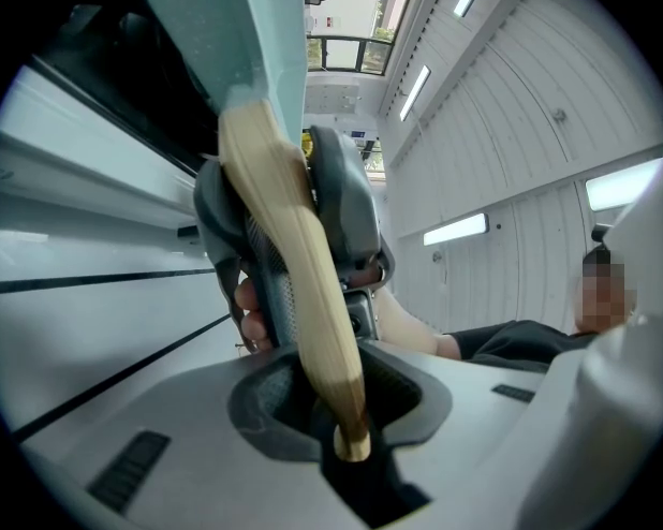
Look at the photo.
Input: What's the extra depth of the spot at pixel column 409, row 201 beyond the spot at pixel column 440, row 291? Use a full sentence.
Output: Measured from the camera, the spot at pixel column 409, row 201 sits behind the spot at pixel column 440, row 291 by 63 centimeters.
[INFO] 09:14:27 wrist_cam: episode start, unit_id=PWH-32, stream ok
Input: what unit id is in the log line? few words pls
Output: Unit PWH-32
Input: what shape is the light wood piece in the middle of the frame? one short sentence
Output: It's long and narrow with a slight curve and a wider top end.
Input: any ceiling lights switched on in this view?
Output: Yes, several ceiling lights are on.
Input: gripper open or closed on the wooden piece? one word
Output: Closed
Input: Tell which is farther away: the spot near column 304, row 281 or the spot at pixel column 412, row 266. Use a full sentence.
Output: Of the two, the spot near column 304, row 281 and the spot at pixel column 412, row 266, the farther is the spot at pixel column 412, row 266.
Input: Depth to the spot at pixel column 318, row 313, please. Use a full sentence.
Output: The photo places the spot at pixel column 318, row 313 at a depth of 7 centimeters.
